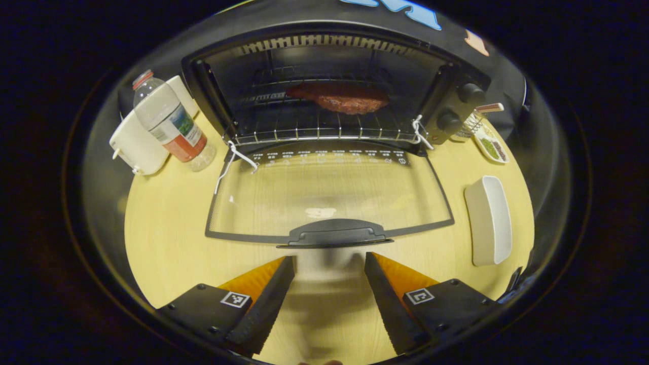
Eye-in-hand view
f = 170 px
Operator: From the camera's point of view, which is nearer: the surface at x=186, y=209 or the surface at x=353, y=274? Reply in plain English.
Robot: It looks like the surface at x=353, y=274 is nearer.
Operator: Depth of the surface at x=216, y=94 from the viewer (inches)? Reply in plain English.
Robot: 4.9 in.
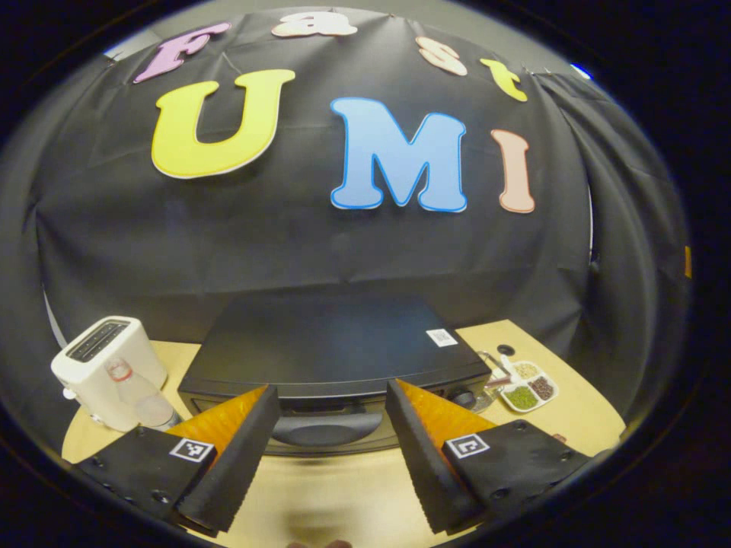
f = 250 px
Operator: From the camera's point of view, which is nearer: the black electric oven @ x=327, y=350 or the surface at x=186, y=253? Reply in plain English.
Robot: It looks like the black electric oven @ x=327, y=350 is nearer.
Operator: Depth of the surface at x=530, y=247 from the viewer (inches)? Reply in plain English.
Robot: 26.4 in.
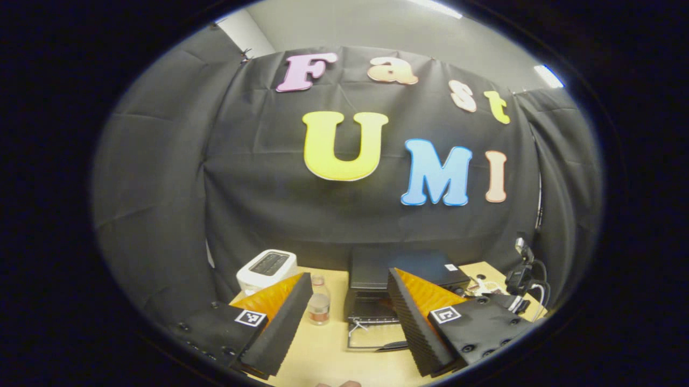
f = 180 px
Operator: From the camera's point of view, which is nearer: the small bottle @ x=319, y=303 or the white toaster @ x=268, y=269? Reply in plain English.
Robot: It looks like the small bottle is nearer.
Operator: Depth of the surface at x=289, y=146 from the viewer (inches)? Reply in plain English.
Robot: 26.6 in.
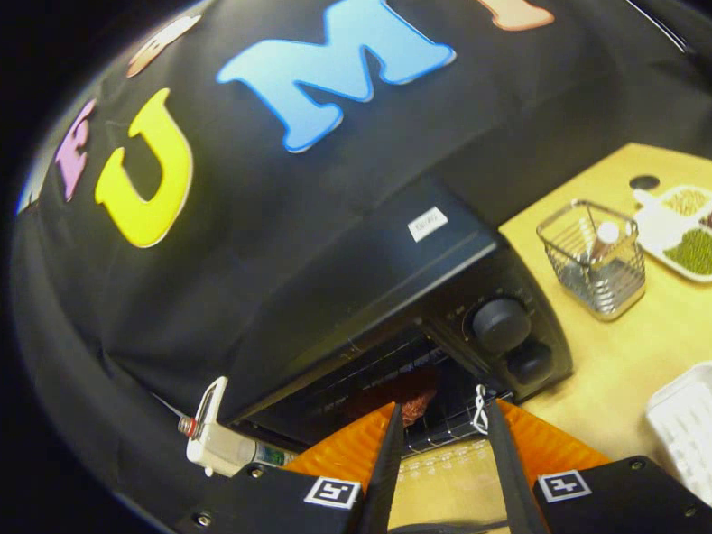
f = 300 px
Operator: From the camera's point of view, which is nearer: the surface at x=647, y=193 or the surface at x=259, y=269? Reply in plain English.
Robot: It looks like the surface at x=647, y=193 is nearer.
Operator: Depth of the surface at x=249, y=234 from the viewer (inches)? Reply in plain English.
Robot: 19.5 in.
